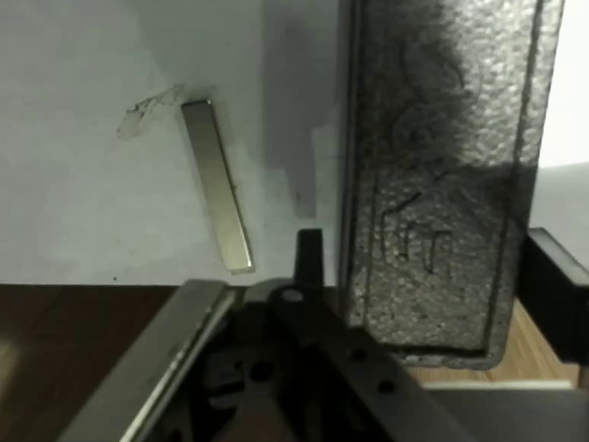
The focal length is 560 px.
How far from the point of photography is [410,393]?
85mm

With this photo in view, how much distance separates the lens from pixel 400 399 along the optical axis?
83 millimetres

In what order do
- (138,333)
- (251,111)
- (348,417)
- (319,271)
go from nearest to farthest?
(348,417), (319,271), (251,111), (138,333)

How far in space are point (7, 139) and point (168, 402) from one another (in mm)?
146

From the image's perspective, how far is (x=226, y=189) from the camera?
0.195 metres

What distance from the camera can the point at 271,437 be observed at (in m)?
0.417

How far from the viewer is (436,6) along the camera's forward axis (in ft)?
0.413

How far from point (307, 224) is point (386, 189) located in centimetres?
5.6

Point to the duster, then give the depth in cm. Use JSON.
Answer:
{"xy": [449, 120], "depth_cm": 13.6}

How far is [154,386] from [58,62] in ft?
0.446

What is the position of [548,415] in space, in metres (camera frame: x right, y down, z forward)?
(0.041, 0.031, 0.088)

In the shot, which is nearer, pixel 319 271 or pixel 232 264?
pixel 319 271

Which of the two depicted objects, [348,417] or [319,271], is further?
[319,271]

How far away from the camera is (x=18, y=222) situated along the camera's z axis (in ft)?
0.682

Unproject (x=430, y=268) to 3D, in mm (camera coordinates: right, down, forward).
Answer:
(37, 13, 151)

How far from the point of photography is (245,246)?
0.201 m

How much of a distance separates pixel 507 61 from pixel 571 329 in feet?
0.216

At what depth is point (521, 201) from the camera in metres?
0.142
